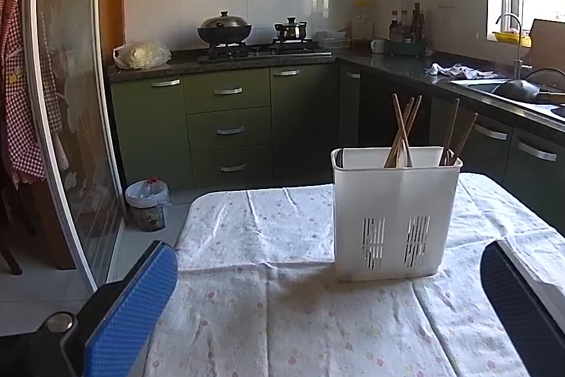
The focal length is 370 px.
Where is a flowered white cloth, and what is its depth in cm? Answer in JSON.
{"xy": [331, 375], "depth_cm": 30.7}
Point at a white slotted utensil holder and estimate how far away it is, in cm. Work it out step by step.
Position in the image: (395, 215)
Opposite edges: (334, 215), (451, 211)
Size in the image = sqrt((451 - 334)**2 + (215 - 211)**2) = 117 px
Physical size ~ 13.7 cm
Distance from the camera = focal length * physical size / size in the image = 370 * 13.7 / 117 = 43.3 cm
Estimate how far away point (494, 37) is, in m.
1.660
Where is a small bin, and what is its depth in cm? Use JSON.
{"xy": [146, 205], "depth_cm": 172.0}
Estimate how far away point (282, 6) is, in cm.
242.6
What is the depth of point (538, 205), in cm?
86.7
